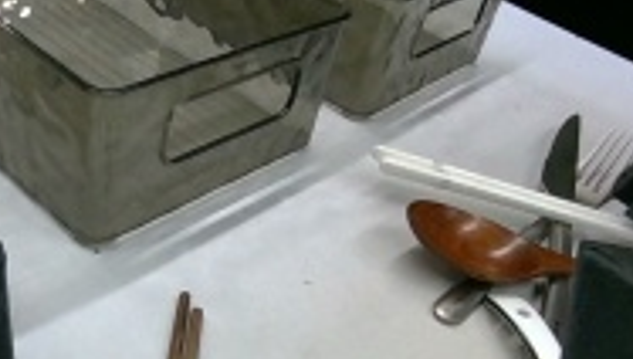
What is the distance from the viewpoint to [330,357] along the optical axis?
0.285 meters

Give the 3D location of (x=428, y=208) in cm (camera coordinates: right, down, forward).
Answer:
(4.8, 1.3, 33.4)

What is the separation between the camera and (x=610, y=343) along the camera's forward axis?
0.091m

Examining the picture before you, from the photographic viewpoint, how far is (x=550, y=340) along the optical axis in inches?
11.90

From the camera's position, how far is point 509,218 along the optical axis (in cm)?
39.1

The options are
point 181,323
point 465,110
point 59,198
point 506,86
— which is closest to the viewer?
point 181,323

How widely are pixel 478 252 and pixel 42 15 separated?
0.986 feet

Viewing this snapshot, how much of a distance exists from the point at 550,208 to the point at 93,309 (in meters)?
0.230

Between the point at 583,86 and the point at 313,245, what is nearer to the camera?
the point at 313,245

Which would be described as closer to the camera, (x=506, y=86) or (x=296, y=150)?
(x=296, y=150)

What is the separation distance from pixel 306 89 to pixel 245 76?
52mm

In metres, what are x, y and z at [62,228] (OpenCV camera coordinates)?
(-0.109, 0.021, 0.305)

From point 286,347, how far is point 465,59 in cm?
29.6

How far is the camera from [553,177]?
41.3 cm

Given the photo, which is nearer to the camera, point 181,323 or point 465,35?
point 181,323

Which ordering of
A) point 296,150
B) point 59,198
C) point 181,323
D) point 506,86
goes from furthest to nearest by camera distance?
point 506,86 > point 296,150 > point 59,198 > point 181,323

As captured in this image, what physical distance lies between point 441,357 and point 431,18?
0.211 m

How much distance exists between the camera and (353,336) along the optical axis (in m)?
0.298

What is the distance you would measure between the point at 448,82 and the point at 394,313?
0.225 m

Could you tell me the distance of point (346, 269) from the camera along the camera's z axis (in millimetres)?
329

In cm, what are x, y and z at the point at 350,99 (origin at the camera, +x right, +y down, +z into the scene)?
(1.8, -4.5, 43.1)

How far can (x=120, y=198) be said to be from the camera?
29.2 centimetres

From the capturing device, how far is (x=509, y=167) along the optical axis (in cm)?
43.1
